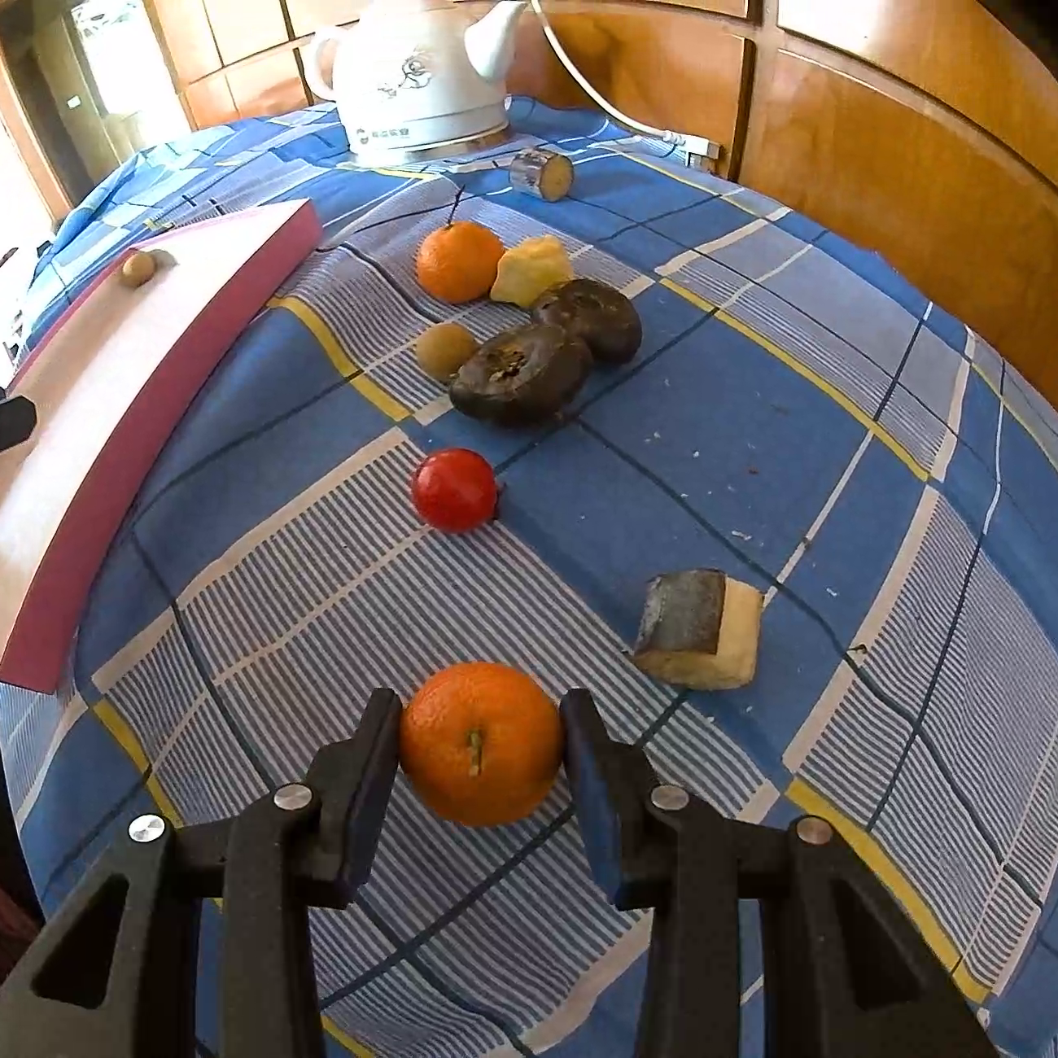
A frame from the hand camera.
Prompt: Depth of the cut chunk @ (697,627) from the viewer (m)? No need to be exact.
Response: 0.11 meters

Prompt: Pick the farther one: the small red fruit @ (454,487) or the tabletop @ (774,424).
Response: The tabletop

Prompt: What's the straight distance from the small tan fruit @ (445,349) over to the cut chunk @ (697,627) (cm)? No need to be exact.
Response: 13 centimeters

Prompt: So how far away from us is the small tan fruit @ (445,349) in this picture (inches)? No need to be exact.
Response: 7 inches

